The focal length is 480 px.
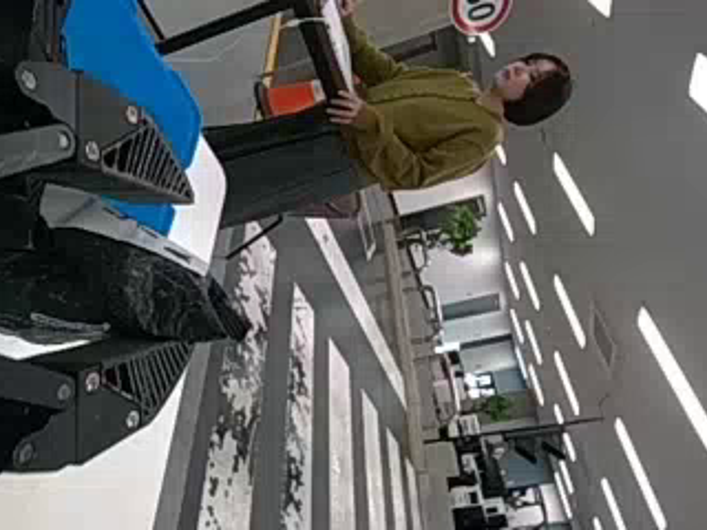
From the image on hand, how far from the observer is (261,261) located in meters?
3.067

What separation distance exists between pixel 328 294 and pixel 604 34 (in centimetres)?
340.2

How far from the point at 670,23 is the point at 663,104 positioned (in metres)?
0.544

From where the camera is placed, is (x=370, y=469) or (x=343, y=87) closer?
(x=343, y=87)

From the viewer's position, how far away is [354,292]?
5.422 m

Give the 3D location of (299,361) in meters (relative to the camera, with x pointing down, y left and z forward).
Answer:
(0.651, 0.369, 3.251)

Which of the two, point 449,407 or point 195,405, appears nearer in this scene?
point 195,405

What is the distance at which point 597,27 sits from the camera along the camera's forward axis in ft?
14.392

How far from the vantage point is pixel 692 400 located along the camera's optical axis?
3.921 meters

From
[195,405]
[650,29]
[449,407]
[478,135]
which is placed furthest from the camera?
[449,407]

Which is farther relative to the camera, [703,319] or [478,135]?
[703,319]

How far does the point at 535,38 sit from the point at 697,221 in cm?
372.5

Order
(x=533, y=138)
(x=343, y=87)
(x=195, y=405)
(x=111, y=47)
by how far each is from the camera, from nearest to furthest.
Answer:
(x=111, y=47), (x=343, y=87), (x=195, y=405), (x=533, y=138)

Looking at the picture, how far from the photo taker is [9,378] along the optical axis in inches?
4.96

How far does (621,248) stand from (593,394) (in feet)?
9.708

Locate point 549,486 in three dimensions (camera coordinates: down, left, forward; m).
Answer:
(3.919, -3.440, 8.462)

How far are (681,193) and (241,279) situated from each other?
3175 mm

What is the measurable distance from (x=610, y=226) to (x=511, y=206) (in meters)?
3.543

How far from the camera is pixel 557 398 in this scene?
8131 mm

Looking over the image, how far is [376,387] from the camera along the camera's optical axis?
5.377 meters

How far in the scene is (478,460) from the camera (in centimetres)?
806.2

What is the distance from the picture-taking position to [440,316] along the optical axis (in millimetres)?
8912

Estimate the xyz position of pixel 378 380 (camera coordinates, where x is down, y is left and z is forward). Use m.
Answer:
(1.359, -0.293, 5.629)
